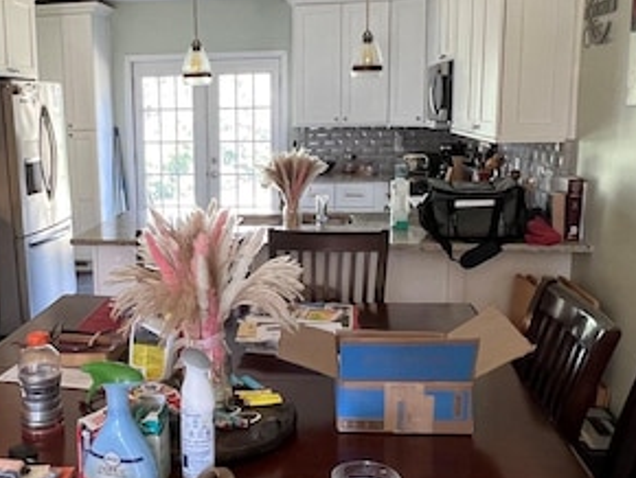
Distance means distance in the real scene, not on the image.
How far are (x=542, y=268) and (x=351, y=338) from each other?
87.5 inches

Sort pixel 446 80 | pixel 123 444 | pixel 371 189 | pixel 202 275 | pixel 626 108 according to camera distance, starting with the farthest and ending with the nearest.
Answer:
pixel 371 189 > pixel 446 80 > pixel 626 108 > pixel 202 275 > pixel 123 444

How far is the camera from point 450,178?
4.29 meters

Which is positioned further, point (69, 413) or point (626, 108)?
point (626, 108)

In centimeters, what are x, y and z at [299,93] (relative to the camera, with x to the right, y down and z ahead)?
(-18, -121, 590)

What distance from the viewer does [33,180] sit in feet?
14.8

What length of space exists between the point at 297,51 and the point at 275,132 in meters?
0.84

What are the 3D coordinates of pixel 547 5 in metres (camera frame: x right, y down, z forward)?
(0.99, -1.04, 3.33)

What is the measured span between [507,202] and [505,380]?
1560 millimetres

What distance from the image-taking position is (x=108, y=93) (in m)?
6.25

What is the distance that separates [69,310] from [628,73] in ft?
7.35

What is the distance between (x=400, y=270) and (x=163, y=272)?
84.3 inches

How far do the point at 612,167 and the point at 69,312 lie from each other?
2221 millimetres

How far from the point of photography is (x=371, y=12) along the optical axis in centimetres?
574

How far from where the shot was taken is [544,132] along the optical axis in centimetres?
344

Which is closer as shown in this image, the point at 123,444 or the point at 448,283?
the point at 123,444

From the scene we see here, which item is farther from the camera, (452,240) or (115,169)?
(115,169)

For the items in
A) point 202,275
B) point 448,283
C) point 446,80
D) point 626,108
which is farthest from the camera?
point 446,80

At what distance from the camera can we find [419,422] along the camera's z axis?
1527mm

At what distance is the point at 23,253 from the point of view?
173 inches

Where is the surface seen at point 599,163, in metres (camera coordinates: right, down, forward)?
(1.17, -0.32, 3.23)

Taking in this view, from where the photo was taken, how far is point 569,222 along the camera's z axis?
3.37 metres

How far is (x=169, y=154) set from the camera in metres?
6.51
